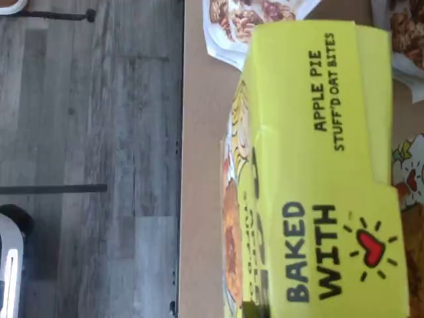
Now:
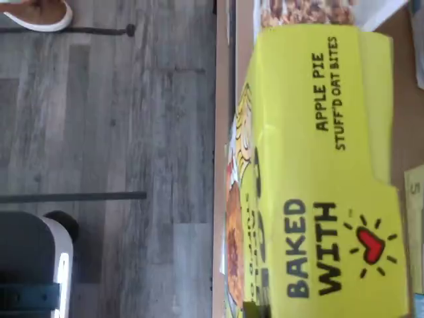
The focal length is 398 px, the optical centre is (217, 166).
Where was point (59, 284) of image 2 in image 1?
[5, 282]
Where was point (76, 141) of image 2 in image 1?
[31, 131]
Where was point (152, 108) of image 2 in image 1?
[113, 97]
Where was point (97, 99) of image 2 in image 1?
[54, 86]
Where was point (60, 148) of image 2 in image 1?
[14, 137]
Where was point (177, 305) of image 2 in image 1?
[138, 301]
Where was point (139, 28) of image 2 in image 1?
[100, 13]
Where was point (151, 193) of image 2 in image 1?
[112, 185]
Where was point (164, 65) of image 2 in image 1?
[126, 52]
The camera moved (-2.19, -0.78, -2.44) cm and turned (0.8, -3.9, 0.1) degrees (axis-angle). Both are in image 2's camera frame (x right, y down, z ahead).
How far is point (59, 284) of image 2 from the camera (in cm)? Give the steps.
Match in image 1: (5, 282)
Lens distortion: small
With the camera's turn undone = (5, 282) rotated by (-0.8, 3.9, -0.1) degrees = (38, 284)
Disparity in x = 38 - 59 = -21 px
Pixels from centre = 38 - 217 = -179 px
Depth = (focal length * move right - pixels from centre * move ahead) / disparity = (398 * (-2.19) - (-179) * (-2.44)) / (-21) = (-871.62 - 436.76) / (-21) = -1308.38 / (-21) = 62.3 cm
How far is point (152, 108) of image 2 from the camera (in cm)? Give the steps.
Match in image 1: (113, 97)
Lens distortion: small
With the camera's turn undone = (113, 97) rotated by (-0.8, 3.9, -0.1) degrees = (142, 104)
Disparity in x = 142 - 152 = -10 px
Pixels from centre = 142 - 217 = -75 px
Depth = (focal length * move right - pixels from centre * move ahead) / disparity = (398 * (-2.19) - (-75) * (-2.44)) / (-10) = (-871.62 - 183) / (-10) = -1054.62 / (-10) = 105.5 cm
